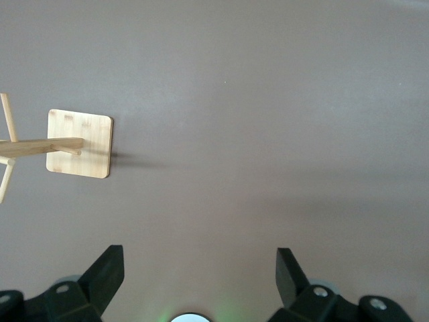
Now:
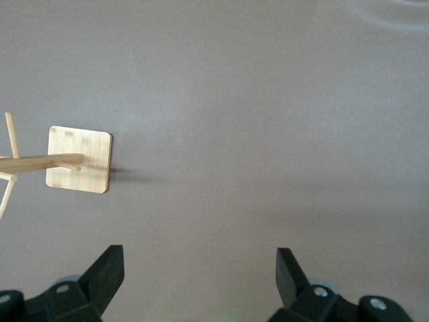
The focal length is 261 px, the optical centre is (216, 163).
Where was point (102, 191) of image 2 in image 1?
[104, 176]
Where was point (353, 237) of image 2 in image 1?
[358, 224]
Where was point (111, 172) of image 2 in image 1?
[112, 157]
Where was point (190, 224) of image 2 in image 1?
[193, 210]
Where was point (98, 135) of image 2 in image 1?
[98, 118]
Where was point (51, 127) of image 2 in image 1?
[50, 110]
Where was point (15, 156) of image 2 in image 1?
[13, 140]
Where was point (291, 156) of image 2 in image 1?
[296, 142]
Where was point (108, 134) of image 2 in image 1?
[108, 118]
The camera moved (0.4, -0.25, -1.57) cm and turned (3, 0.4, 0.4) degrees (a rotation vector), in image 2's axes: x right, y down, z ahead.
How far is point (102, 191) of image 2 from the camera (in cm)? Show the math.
Match in image 1: (104, 176)
Lens distortion: small
With the camera's turn undone = (104, 176) rotated by (-3, -0.4, -0.4) degrees = (102, 191)
Parallax in x = 102 - 102 = 0 px, too small to triangulate
Estimated depth ≈ 67.6 cm
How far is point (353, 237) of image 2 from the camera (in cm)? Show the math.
Match in image 1: (358, 224)
Lens distortion: small
With the camera's turn undone = (358, 224) rotated by (-3, -0.4, -0.4) degrees = (358, 237)
Parallax in x = 358 - 353 = 5 px, too small to triangulate
Estimated depth ≈ 68.7 cm
